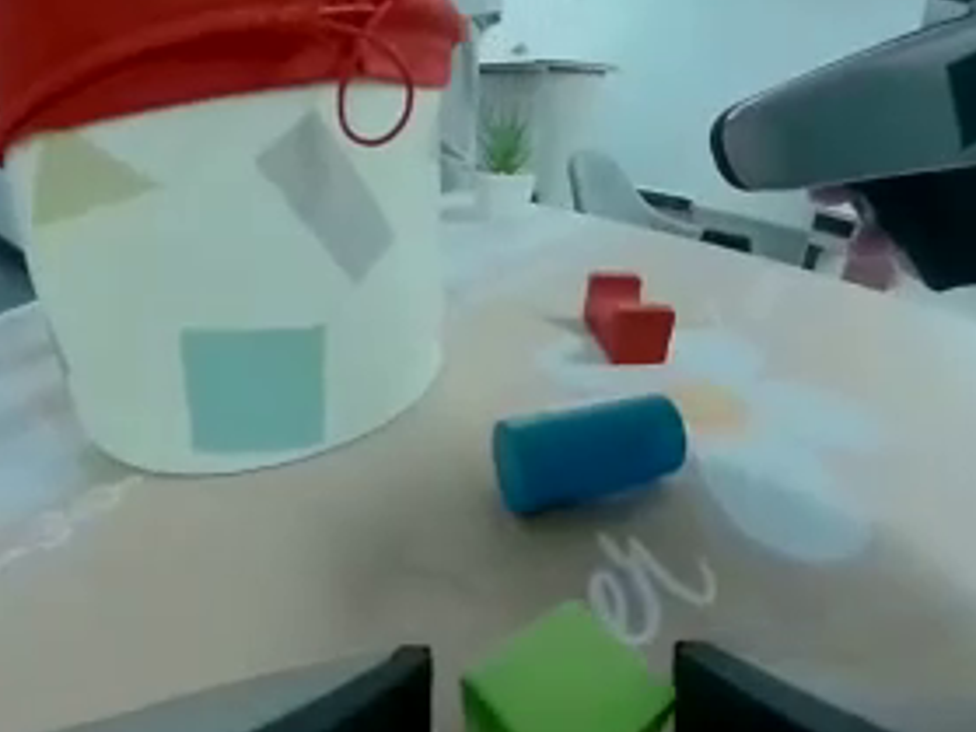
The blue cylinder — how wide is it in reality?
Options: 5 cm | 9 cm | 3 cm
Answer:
3 cm
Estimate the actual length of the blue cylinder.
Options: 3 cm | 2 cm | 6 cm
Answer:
6 cm
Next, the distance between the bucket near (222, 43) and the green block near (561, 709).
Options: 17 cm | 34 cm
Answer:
17 cm
